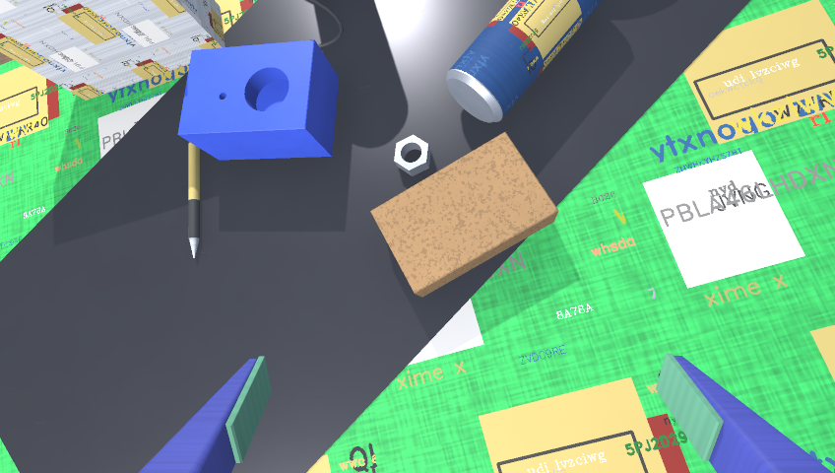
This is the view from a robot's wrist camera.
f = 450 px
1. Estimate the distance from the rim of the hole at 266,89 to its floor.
17 mm.
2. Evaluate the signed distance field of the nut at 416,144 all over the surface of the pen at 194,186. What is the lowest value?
175 mm.
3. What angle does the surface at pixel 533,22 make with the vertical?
73 deg.
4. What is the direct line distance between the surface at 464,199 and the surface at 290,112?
142 mm.
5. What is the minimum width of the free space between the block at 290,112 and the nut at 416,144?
58 mm.
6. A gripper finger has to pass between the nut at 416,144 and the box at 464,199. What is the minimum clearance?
19 mm.
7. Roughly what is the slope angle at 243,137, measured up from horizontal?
90 deg.
